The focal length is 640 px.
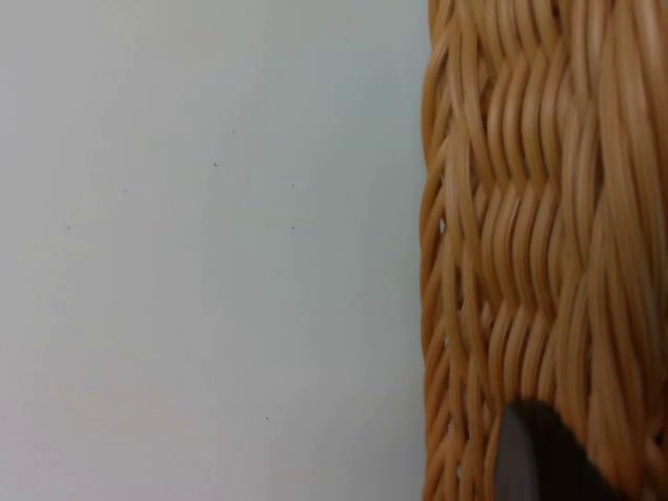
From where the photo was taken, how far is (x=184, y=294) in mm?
217

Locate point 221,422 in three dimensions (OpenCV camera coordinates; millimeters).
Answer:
(-41, 57, 227)

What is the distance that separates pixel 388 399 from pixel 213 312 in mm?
83

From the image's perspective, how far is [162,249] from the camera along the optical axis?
212 mm

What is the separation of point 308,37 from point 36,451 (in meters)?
0.165

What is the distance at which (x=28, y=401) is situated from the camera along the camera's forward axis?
0.645ft

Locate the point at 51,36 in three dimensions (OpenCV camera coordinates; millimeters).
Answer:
(-85, -68, 193)

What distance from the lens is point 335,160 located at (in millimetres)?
240

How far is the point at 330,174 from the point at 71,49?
0.095 metres

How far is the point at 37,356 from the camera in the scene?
0.646 feet

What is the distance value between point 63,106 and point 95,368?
8.2 centimetres

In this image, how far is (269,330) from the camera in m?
0.234

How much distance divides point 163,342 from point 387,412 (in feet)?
0.317

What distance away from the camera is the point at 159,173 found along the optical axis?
21.0 centimetres

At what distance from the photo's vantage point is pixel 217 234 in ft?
0.730

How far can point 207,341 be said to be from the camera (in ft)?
0.731

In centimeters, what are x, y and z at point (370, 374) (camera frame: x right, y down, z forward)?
(1.3, 4.5, 25.6)

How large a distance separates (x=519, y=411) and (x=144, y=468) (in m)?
0.149
